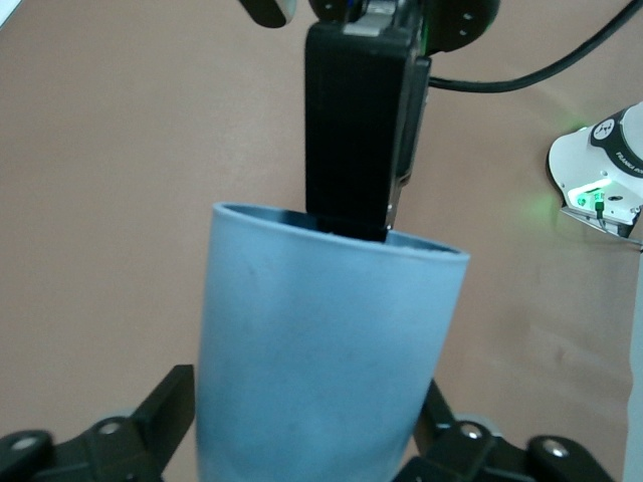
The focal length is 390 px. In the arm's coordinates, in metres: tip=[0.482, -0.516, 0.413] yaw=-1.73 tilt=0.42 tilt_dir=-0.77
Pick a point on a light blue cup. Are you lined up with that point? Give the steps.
Light blue cup: pixel (322, 351)
Spot straight below the gripper: (300, 392)
Error right in the picture ≈ -0.011 m (measured in the arm's xy plane; from this camera angle, the point appears right of the landing spot)
Error up in the picture ≈ 0.017 m
Picture right, in the arm's axes = (cos(yaw), sin(yaw)) = (cos(-1.73), sin(-1.73)) = (-0.159, -0.987)
Picture up, in the arm's axes = (-sin(yaw), cos(yaw)) = (0.987, -0.159)
Move = error right · picture right + error up · picture up = -0.011 · (-0.159, -0.987) + 0.017 · (0.987, -0.159) = (0.019, 0.008) m
Target = tip + move = (0.482, -0.516) + (0.019, 0.008) = (0.501, -0.508) m
Distance to move = √(0.019² + 0.008²) = 0.021 m
Lined up (within 0.02 m)? 0.021 ≥ 0.02, so no
